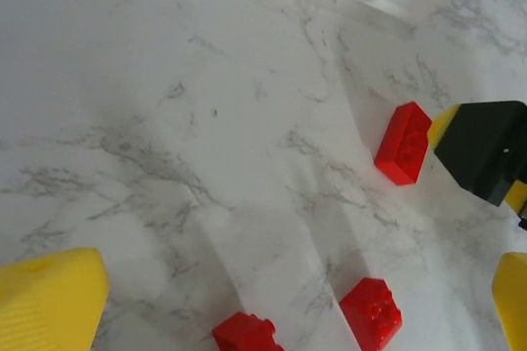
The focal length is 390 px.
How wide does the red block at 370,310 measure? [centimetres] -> 3.5 centimetres
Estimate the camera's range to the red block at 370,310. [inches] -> Estimated at 10.1 inches.
